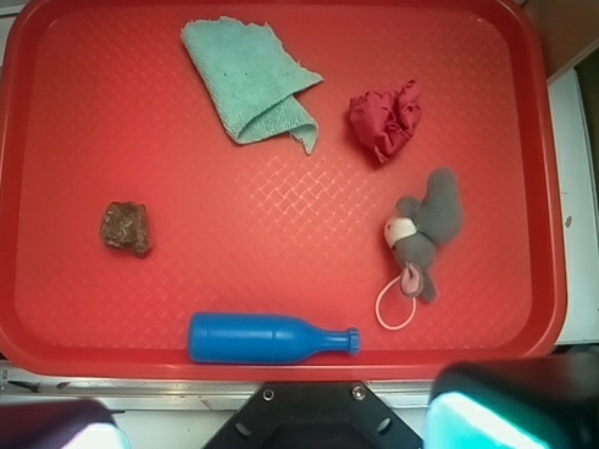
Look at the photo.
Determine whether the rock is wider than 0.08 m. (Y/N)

N.

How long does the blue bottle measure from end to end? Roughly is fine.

0.11 m.

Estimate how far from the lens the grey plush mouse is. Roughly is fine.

0.26 m.

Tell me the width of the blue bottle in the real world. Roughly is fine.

0.03 m.

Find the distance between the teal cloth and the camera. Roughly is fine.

0.29 m.

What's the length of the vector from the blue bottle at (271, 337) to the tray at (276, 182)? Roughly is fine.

0.11 m.

